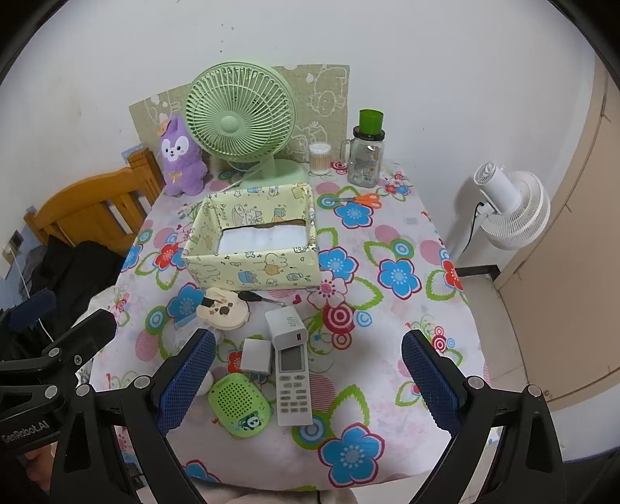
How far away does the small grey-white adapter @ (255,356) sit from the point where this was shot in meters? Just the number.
0.297
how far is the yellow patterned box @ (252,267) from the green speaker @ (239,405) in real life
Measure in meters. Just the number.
0.192
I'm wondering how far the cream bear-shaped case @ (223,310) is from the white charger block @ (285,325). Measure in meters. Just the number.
0.104
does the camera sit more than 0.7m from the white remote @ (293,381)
Nope
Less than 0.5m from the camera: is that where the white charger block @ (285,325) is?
Yep
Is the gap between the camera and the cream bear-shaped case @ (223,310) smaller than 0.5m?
Yep
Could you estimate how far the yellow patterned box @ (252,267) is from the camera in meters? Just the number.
0.322
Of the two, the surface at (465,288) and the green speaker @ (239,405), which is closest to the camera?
green speaker @ (239,405)
